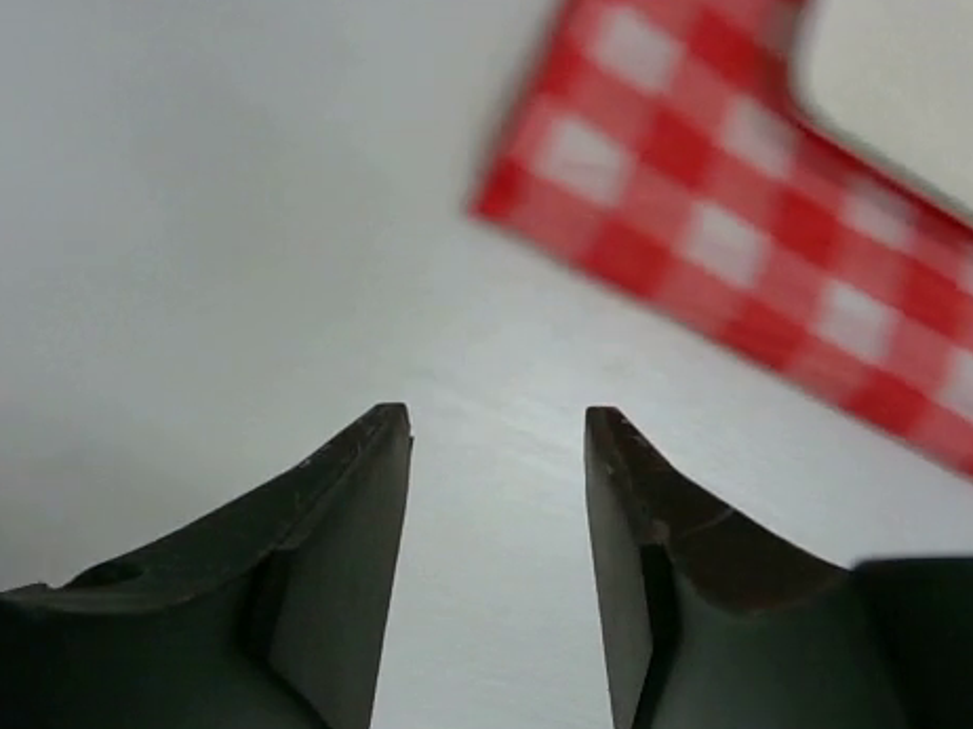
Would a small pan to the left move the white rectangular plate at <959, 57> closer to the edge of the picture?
Yes.

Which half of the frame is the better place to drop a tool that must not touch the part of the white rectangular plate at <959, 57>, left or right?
Left.

